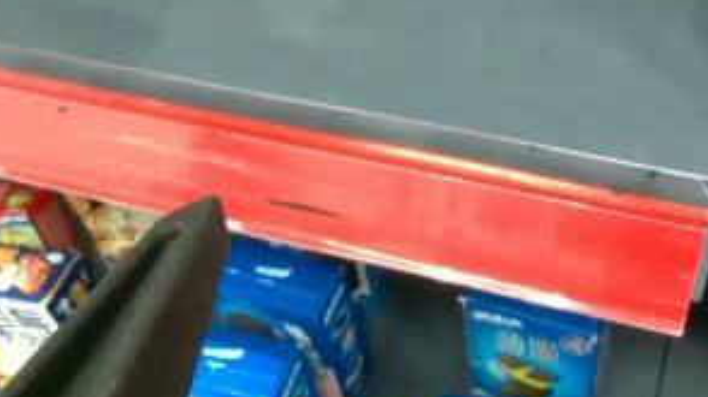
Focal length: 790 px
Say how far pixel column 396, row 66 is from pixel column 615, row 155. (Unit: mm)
roughly 83 mm

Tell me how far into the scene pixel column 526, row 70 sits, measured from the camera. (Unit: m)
roughly 0.261 m

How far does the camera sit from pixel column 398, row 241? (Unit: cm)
roughly 26.3 cm

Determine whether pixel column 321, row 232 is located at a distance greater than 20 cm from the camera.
yes

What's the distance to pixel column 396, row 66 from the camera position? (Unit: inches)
roughly 10.7 in

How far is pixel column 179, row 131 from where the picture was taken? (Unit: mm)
roughly 278 mm

